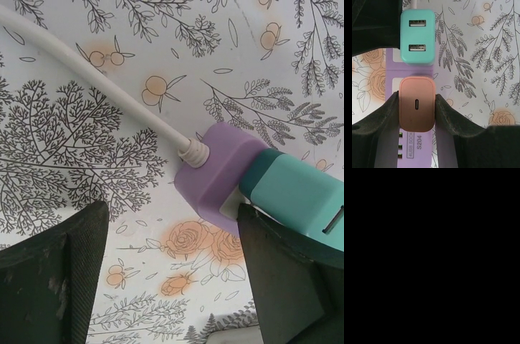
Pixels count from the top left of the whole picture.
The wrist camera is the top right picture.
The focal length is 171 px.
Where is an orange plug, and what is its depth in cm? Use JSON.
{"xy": [417, 112], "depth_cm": 12.8}
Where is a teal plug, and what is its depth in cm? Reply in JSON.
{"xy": [418, 36], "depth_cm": 12.4}
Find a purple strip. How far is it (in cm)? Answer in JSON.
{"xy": [420, 162], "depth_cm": 17.2}
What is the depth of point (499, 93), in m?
0.194
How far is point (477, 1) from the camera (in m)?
0.194
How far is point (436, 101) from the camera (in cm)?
12.4
